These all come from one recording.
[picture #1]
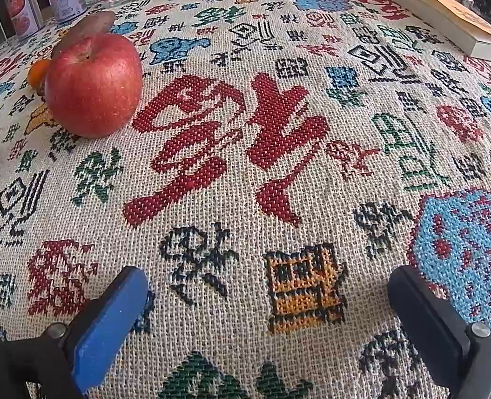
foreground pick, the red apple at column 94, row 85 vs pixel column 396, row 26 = red apple at column 94, row 85
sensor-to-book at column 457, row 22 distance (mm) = 218
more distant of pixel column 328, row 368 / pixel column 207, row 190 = pixel column 207, row 190
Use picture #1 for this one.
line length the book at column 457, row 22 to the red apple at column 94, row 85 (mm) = 370
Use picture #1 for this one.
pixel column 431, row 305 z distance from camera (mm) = 71
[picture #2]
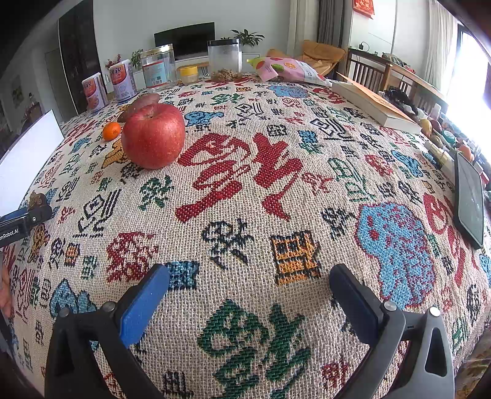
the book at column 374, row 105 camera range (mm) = 263
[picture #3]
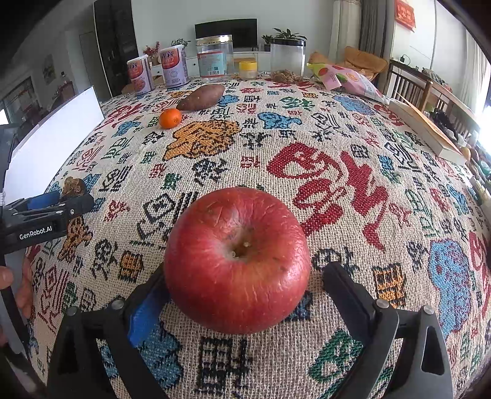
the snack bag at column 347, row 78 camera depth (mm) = 311
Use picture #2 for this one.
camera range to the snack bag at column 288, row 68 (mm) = 350
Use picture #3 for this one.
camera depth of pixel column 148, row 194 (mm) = 158
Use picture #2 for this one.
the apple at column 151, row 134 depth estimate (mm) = 138
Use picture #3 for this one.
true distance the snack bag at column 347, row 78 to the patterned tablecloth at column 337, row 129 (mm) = 233
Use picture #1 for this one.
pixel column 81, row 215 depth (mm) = 136
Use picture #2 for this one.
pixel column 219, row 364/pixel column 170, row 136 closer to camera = pixel column 219, row 364
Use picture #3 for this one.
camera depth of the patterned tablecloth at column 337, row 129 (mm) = 226
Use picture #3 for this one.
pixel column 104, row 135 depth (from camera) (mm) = 260
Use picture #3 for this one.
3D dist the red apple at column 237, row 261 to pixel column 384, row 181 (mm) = 178
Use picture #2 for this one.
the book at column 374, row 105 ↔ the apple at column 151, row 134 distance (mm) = 377
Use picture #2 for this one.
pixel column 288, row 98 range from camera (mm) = 293
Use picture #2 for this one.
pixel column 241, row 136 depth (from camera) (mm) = 206
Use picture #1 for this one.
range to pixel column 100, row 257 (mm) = 122
